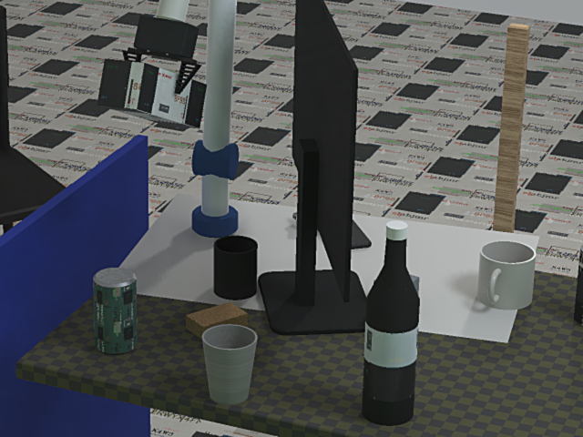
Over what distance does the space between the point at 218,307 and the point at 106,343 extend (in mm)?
209

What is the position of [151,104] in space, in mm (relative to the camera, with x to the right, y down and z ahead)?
(-210, -172, 2755)

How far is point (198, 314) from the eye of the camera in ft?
9.544

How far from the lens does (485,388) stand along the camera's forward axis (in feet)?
9.058

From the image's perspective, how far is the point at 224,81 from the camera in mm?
3157

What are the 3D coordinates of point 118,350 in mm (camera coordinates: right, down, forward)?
(-265, 202, 2823)

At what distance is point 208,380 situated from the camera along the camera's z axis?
2702mm

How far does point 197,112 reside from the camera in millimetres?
2881

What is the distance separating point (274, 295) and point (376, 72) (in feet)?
13.096

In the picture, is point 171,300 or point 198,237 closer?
point 171,300

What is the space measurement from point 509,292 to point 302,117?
0.448 metres

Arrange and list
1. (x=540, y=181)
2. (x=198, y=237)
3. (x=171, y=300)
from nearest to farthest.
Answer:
(x=171, y=300) → (x=198, y=237) → (x=540, y=181)

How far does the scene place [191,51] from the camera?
2.814 metres

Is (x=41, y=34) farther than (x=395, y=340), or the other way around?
(x=41, y=34)

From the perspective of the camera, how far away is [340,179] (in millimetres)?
2682

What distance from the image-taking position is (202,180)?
3.224 m

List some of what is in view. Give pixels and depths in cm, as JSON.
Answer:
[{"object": "box", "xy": [150, 94], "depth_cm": 274.9}]

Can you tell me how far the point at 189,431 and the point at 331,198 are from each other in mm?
1801
